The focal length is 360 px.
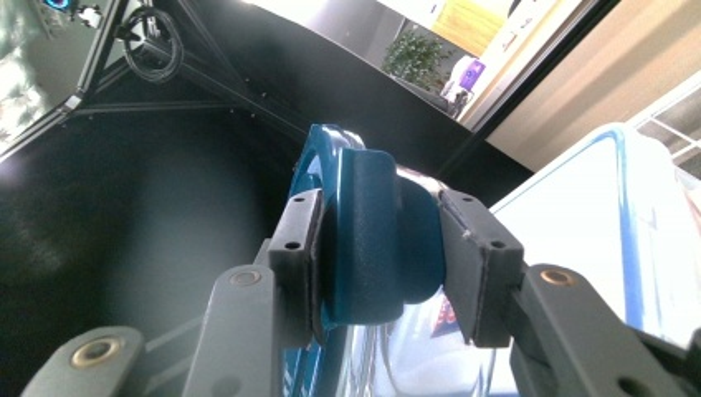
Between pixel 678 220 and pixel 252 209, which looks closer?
pixel 678 220

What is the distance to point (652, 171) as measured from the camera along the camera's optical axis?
0.131 metres

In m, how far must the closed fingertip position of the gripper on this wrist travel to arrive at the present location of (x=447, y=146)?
1.272

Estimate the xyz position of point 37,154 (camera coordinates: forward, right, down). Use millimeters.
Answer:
(1227, -1077, -149)

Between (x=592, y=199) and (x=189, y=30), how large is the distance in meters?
1.572

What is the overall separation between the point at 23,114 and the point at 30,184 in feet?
7.551

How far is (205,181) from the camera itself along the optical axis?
55.70 inches

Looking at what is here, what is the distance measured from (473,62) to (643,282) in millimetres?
1734

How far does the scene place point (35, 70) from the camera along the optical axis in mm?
2867

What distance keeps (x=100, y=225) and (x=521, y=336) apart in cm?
145.3

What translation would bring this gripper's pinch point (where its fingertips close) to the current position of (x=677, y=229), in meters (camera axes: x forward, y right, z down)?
(0.004, 0.098, 0.004)

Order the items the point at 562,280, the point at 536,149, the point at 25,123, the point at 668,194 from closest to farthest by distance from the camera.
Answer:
the point at 562,280, the point at 668,194, the point at 536,149, the point at 25,123

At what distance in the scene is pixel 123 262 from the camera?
120.1 cm

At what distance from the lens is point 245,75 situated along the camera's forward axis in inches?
57.84

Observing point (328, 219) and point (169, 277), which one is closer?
point (328, 219)

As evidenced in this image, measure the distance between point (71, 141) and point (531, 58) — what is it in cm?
155.8

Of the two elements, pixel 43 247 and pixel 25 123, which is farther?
pixel 25 123

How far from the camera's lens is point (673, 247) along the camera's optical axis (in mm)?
113

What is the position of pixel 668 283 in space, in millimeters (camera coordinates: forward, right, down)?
(106, 95, 26)

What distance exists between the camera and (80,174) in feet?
4.118

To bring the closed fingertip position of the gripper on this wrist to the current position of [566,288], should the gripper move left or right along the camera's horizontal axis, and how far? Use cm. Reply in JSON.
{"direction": "right", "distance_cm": 3.2}

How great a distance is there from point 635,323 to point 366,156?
0.261 ft

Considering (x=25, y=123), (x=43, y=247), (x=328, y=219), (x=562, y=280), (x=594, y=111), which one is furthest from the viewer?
(x=25, y=123)

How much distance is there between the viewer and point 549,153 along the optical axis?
60.63 inches

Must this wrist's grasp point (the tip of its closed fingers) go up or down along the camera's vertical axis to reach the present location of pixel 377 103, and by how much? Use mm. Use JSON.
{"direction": "up", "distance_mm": 355}

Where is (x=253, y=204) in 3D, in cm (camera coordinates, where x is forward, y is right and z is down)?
(144.6, -38.7, 2.5)

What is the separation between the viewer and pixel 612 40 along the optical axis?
1.169 meters
